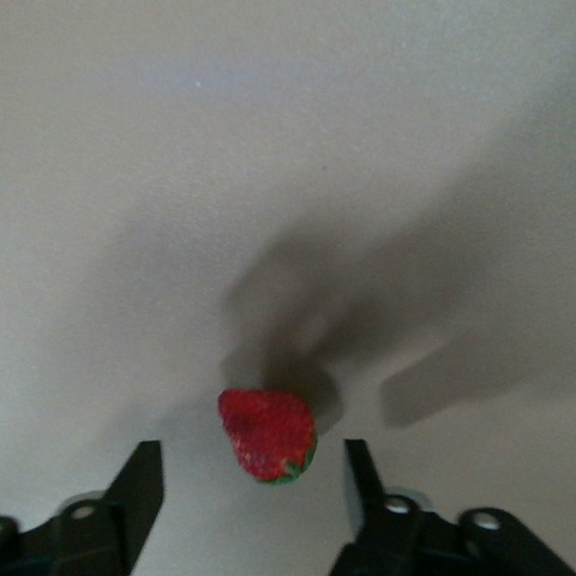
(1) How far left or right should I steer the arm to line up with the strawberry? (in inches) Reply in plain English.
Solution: Measured left/right from the fingertips, the strawberry sits 0.2 in right.
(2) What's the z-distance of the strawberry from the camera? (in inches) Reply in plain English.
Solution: The z-distance from the camera to the strawberry is 5.8 in.
